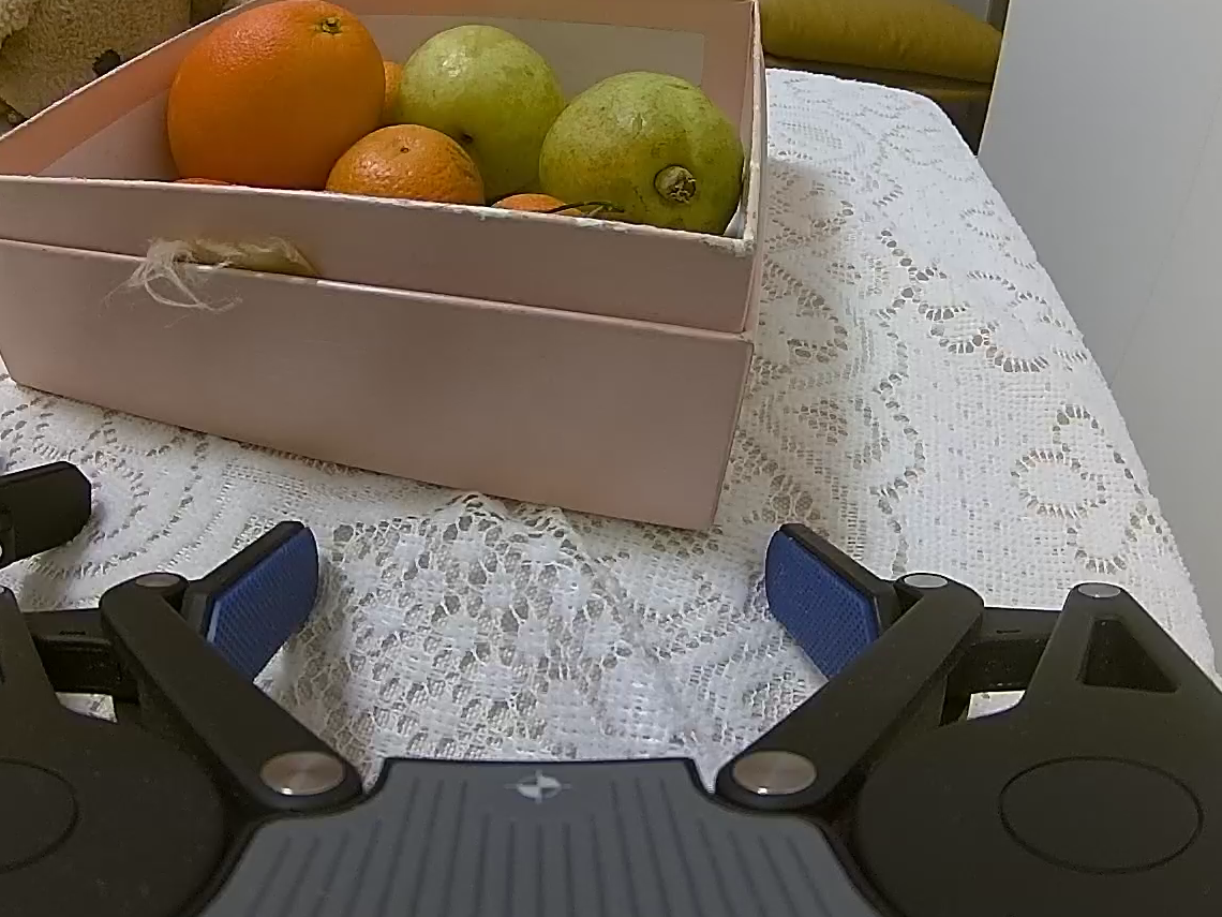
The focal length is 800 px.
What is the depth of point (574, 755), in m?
0.12
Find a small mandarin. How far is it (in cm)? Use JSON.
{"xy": [407, 164], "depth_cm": 21.8}
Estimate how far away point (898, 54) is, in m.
1.26
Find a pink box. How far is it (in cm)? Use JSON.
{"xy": [359, 368], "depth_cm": 15.3}
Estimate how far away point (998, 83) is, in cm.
77.1
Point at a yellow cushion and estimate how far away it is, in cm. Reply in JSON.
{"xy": [852, 19], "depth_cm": 125.4}
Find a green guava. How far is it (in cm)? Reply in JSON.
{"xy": [482, 100], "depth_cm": 24.0}
